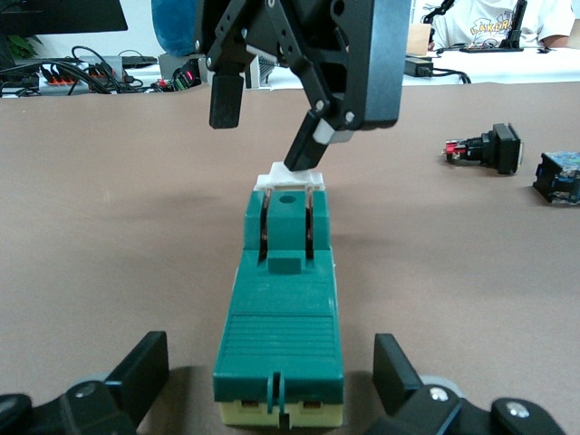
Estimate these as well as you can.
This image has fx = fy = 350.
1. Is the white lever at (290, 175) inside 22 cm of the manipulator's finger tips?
yep
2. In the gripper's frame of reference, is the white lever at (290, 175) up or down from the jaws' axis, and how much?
8.5 cm up
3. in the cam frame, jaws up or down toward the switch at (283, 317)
up
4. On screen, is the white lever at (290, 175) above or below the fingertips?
above
